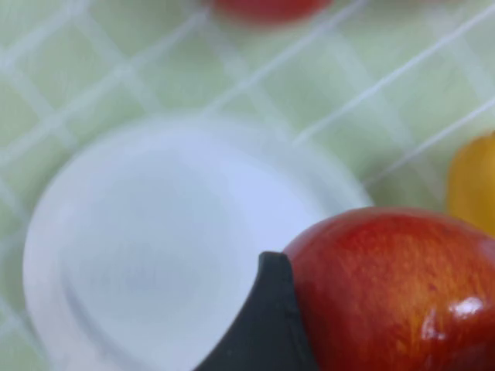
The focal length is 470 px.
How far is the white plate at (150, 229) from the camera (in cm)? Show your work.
Physical size ≈ 16.7 cm
Edges: (46, 345), (271, 134)
Size in the image = √((271 − 46)² + (345 − 134)²) = 308 px
Depth = focal length × physical size / size in the image = 470 × 16.7 / 308 = 25.5 cm
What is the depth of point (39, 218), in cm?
24.6
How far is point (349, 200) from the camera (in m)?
0.24
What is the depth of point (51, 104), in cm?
25.3
